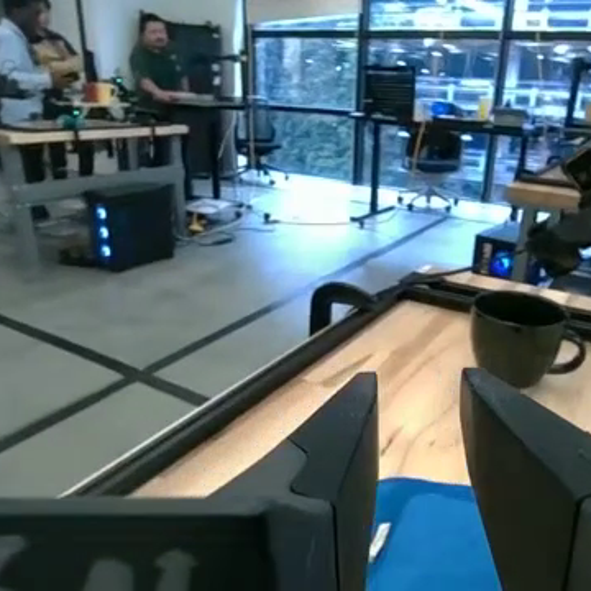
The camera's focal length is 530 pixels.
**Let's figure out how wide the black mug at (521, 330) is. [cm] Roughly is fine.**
12 cm or so.

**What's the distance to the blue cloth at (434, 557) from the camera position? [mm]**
Estimated at 372 mm.

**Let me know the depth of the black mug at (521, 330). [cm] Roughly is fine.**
It's roughly 58 cm from the lens.

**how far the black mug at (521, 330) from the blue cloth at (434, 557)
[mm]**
approx 285 mm

